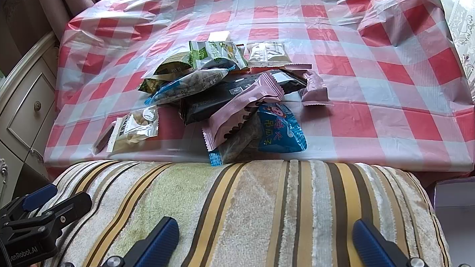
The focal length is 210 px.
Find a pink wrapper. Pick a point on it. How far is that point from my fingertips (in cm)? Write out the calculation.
Where the fingertips would meet: at (267, 216), depth: about 12.9 cm
Pink wrapper: at (228, 120), depth: about 16.9 cm
Ahead = object depth - fingertip depth = 16.9 - 12.9 = 4.0 cm
Right of the fingertips: about -3.3 cm
Down from the fingertips: about -7.0 cm
Distance = sqrt(ahead^2 + right^2 + down^2) = sqrt(4.0^2 + (-3.3)^2 + (-7.0)^2) = 8.7 cm
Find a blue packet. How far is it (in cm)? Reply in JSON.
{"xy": [283, 135], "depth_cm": 18.5}
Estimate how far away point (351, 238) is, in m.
0.10
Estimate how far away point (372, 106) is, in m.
0.23
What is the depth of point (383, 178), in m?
0.14
